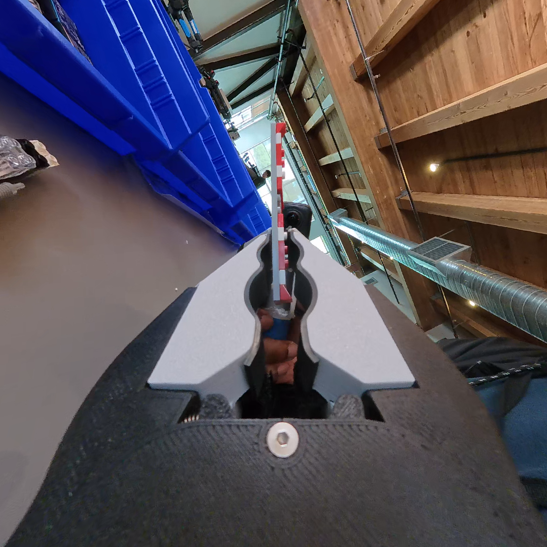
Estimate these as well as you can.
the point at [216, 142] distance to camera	1.7 ft
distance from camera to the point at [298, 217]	1.0 ft
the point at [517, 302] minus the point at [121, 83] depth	6.8 ft
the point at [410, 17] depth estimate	8.7 ft
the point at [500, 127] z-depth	8.7 ft
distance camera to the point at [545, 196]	8.4 ft
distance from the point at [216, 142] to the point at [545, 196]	11.8 ft
